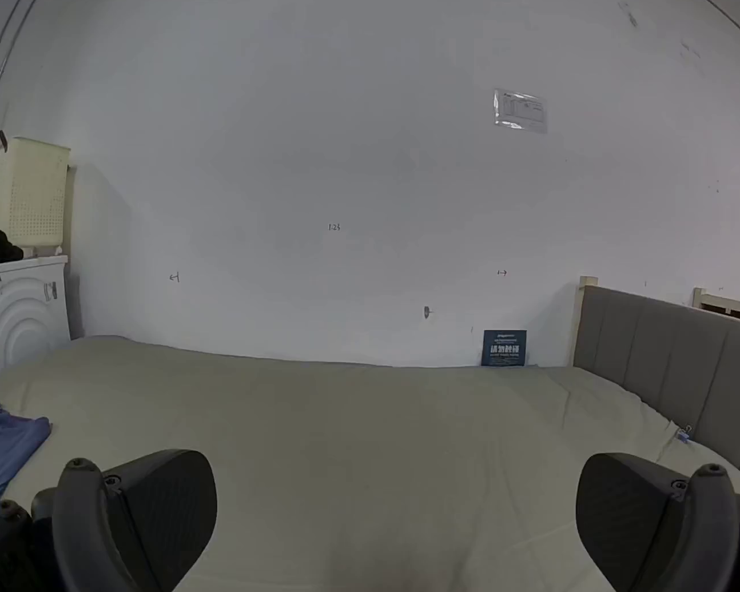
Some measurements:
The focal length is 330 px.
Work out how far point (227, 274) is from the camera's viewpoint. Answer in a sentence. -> The depth of point (227, 274) is 1134 mm.
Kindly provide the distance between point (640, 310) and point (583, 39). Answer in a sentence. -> The real-world distance between point (640, 310) and point (583, 39) is approximately 1244 mm.
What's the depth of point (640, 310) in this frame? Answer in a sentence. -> The depth of point (640, 310) is 701 mm.
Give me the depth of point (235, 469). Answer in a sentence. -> From the lens, point (235, 469) is about 498 mm away.
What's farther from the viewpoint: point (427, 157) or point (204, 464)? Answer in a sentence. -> Of point (427, 157) and point (204, 464), the camera is farther from point (427, 157).
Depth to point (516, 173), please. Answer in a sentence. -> The camera is separated from point (516, 173) by 1055 mm.
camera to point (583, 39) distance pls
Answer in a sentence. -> From the lens, point (583, 39) is about 936 mm away.
